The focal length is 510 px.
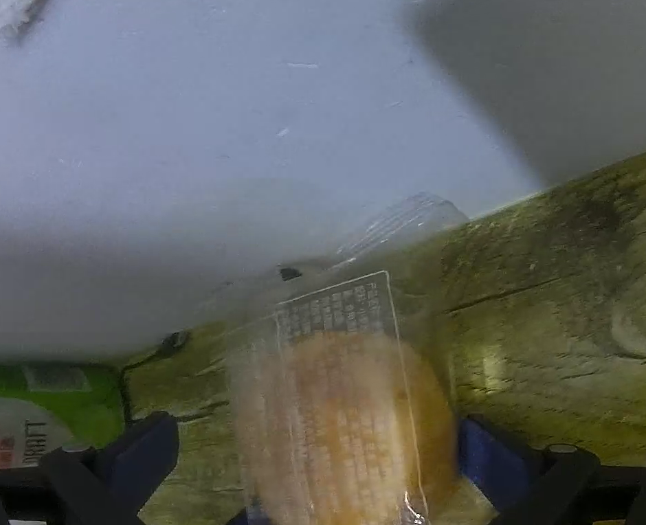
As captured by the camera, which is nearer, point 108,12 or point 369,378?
point 108,12

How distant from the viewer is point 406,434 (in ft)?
0.429

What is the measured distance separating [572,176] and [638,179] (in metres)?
0.021

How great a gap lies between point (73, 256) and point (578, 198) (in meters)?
0.159

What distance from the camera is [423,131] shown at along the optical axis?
11.6cm

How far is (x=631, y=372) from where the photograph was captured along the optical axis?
0.128 meters

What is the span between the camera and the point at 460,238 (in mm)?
173

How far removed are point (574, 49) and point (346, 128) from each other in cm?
5.2

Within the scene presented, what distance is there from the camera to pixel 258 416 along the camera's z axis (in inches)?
5.78

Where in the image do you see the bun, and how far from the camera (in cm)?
[342,433], 13.7 cm

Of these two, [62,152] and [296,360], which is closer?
[62,152]

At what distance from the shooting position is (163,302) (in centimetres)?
21.3

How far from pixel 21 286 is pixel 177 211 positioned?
0.264ft

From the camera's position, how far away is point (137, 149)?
105 millimetres

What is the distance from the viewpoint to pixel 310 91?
0.097m

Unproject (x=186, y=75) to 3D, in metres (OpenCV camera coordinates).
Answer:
(-0.024, -0.034, 0.086)

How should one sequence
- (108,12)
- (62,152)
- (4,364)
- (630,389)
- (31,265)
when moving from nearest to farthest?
(108,12) < (62,152) < (630,389) < (31,265) < (4,364)

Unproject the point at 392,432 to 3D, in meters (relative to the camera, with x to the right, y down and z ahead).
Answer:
(0.019, 0.045, 0.132)
